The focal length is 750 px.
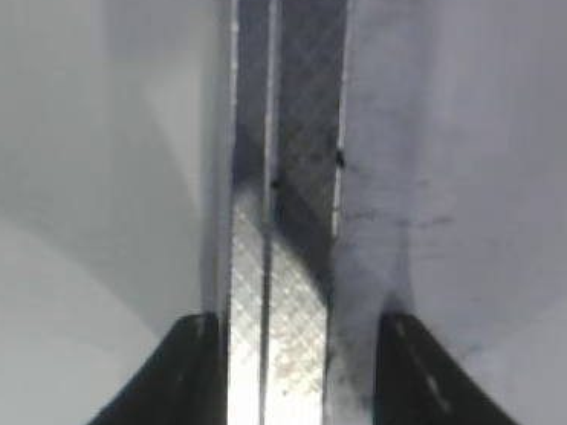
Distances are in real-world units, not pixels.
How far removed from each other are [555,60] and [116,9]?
0.211ft

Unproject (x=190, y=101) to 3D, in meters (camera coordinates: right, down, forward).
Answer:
(-0.014, -0.016, 0.110)

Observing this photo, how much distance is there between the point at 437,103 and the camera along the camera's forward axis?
112mm

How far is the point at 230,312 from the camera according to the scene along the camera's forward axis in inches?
4.74

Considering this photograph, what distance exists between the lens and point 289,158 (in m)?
0.11

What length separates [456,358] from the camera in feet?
0.43

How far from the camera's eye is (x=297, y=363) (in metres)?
0.13

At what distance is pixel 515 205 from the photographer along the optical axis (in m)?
0.12

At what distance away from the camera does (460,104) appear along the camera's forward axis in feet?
0.37

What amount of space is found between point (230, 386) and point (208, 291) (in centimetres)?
1.7

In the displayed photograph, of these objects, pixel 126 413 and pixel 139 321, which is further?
pixel 139 321

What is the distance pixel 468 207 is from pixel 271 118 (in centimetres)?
3.5

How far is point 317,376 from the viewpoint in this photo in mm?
128

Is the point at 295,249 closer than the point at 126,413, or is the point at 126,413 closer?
the point at 126,413

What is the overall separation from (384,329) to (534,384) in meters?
0.04

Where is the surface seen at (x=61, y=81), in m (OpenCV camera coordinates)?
(-0.032, -0.019, 0.107)

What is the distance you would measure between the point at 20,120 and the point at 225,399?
0.06 m

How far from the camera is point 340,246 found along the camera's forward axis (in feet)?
0.39

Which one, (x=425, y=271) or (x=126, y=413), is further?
(x=425, y=271)

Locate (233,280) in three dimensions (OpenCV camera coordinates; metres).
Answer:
(-0.008, 0.011, 0.118)

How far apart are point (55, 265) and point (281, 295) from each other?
0.116ft
